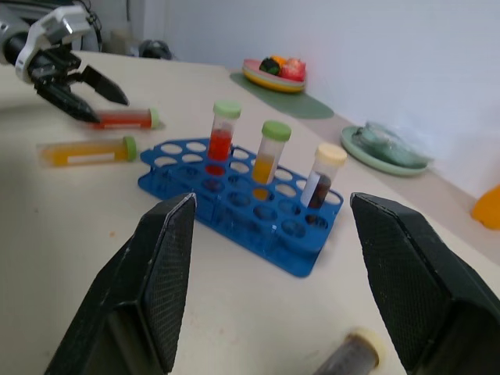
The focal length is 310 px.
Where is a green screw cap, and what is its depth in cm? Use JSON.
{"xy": [129, 142], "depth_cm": 42.0}
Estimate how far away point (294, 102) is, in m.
0.850
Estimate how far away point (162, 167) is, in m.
0.364
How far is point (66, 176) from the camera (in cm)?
37.2
